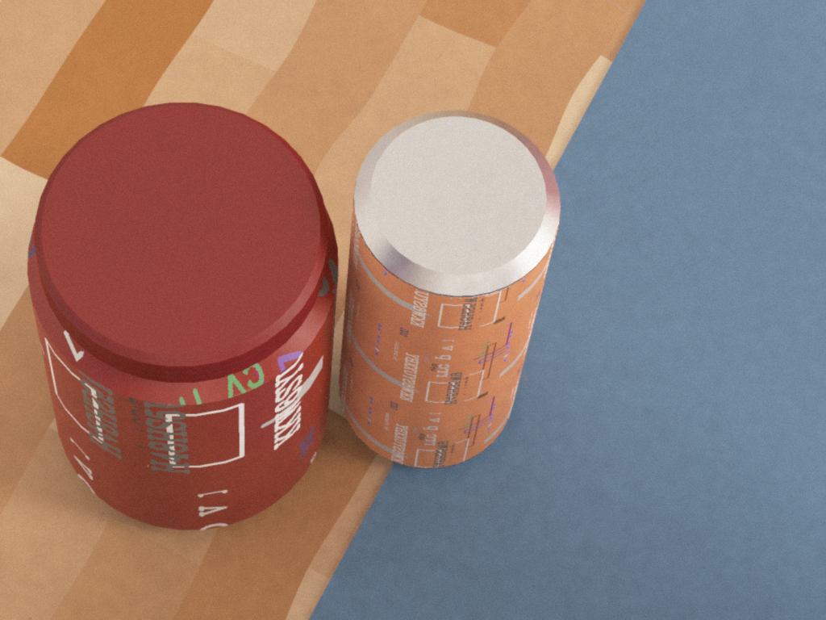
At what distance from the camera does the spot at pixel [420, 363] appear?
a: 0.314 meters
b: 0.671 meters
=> b
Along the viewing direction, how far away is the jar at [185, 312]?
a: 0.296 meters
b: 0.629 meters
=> b
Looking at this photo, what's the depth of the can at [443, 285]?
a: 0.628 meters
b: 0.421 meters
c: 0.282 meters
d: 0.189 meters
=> a
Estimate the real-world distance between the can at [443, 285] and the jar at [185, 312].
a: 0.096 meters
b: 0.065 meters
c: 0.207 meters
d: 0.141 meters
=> b
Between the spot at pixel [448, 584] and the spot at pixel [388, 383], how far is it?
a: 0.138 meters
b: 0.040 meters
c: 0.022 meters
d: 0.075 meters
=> d
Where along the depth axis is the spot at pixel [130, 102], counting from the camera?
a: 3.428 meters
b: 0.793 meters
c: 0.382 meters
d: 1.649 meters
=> b
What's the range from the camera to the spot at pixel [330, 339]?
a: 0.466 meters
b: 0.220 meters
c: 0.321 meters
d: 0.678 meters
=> d
